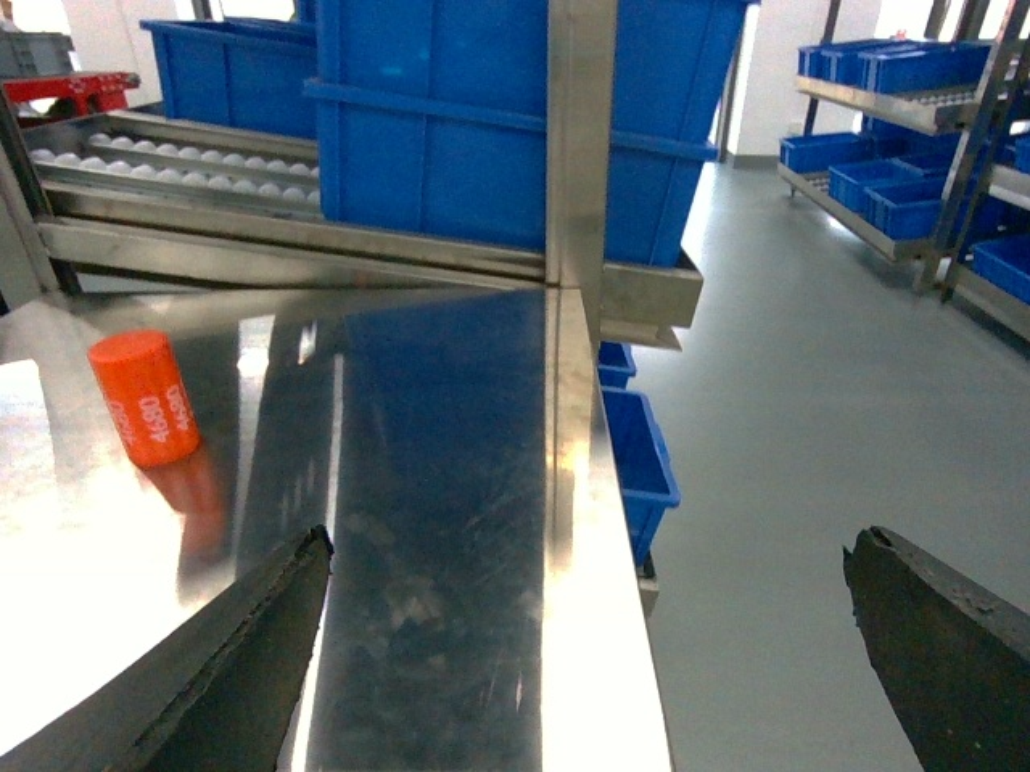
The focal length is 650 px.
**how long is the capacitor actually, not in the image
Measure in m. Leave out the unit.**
0.094

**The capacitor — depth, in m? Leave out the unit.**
0.418

